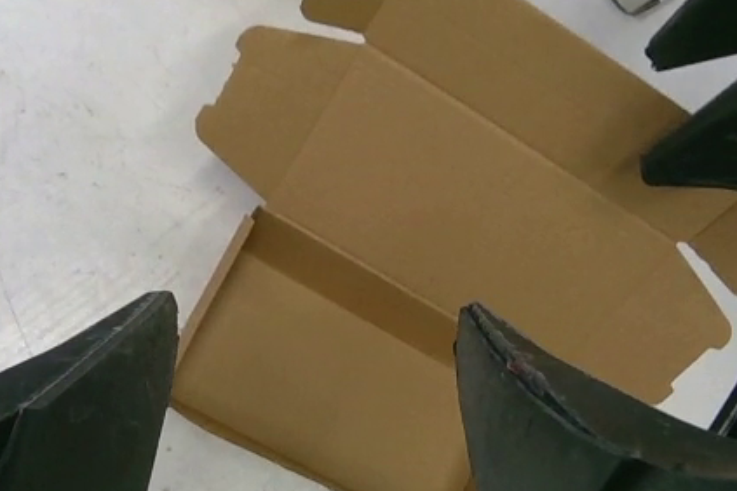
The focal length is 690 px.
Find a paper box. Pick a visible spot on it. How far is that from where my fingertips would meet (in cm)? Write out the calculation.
Where the fingertips would meet: at (313, 314), depth: about 14.9 cm
Paper box: at (441, 162), depth: about 30.6 cm
Ahead = object depth - fingertip depth = 30.6 - 14.9 = 15.7 cm
Right of the fingertips: about 5.2 cm
Down from the fingertips: about -5.0 cm
Distance = sqrt(ahead^2 + right^2 + down^2) = sqrt(15.7^2 + 5.2^2 + (-5.0)^2) = 17.3 cm
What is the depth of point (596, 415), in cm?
8.5
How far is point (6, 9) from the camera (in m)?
0.367
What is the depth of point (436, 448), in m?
0.375
